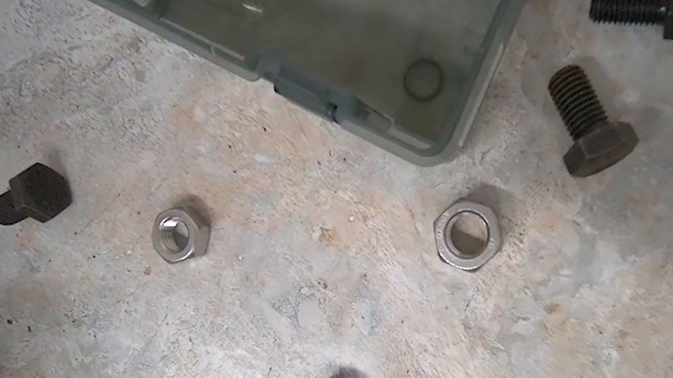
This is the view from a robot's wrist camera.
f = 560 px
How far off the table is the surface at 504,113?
0.00 metres
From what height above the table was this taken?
0.22 metres
